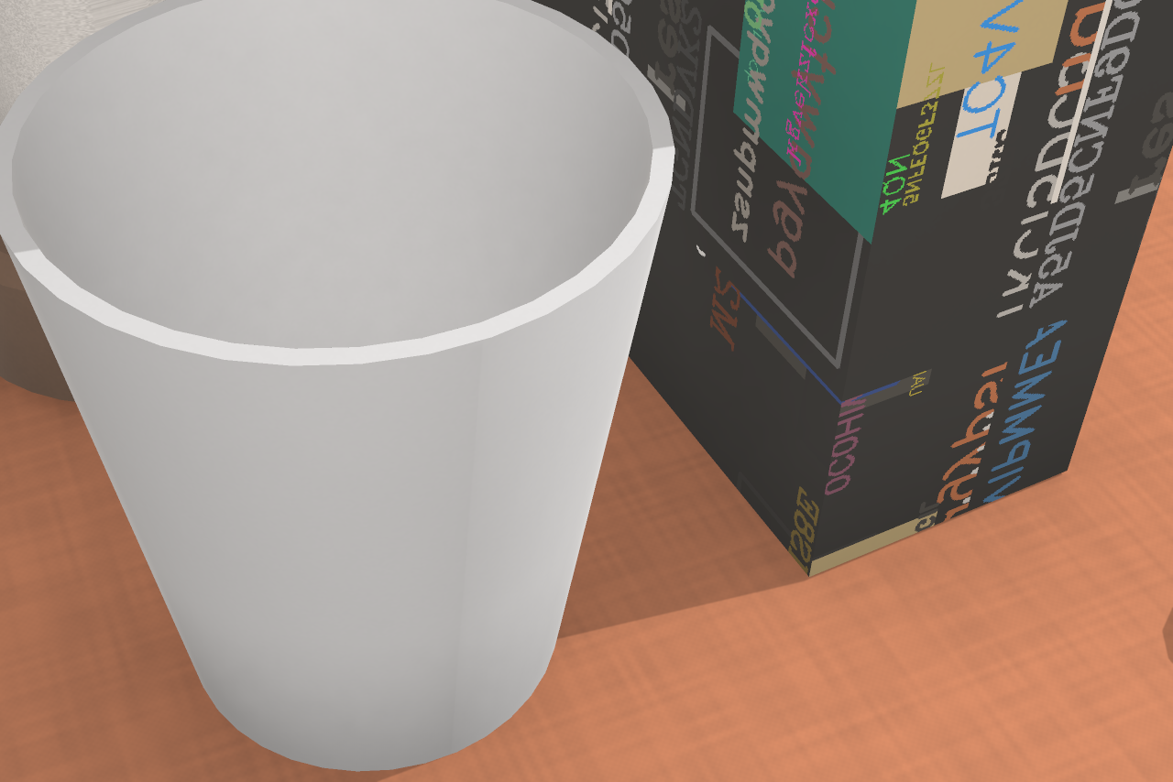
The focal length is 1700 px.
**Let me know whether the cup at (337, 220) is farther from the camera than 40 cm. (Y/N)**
N

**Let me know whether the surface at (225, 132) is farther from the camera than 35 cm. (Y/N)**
N

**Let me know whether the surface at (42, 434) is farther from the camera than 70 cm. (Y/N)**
N

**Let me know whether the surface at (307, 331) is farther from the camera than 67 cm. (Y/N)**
N

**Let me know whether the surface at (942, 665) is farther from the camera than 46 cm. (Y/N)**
N

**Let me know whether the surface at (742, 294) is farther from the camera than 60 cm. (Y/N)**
N

